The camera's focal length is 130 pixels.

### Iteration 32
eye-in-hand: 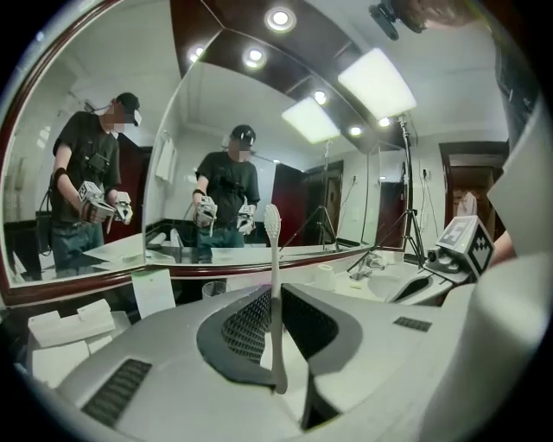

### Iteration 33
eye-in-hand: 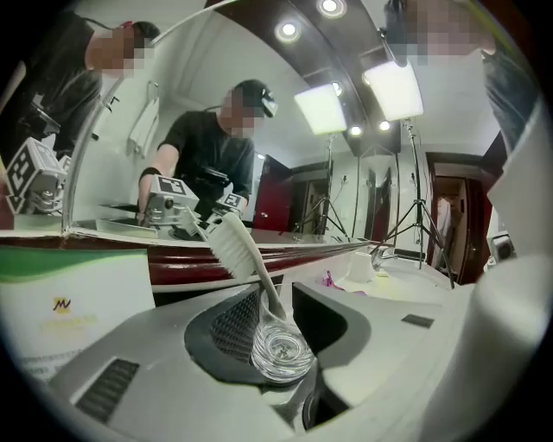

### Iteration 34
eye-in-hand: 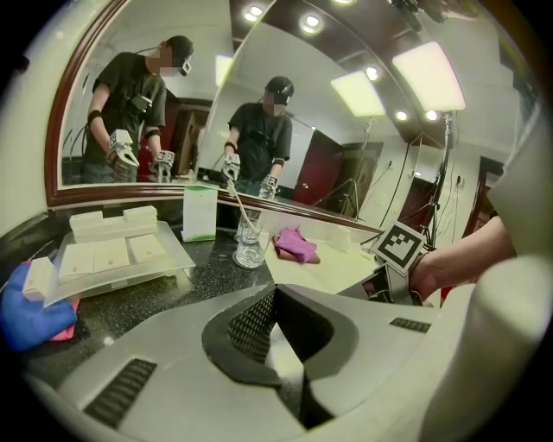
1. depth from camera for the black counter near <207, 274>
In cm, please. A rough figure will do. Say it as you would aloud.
Twenty-four centimetres
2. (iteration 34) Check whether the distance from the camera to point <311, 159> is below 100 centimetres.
No
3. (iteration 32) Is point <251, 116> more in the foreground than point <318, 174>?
Yes
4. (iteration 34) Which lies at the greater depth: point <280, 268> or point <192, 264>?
Point <280, 268>
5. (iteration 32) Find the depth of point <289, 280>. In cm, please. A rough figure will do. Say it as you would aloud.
Fifty centimetres
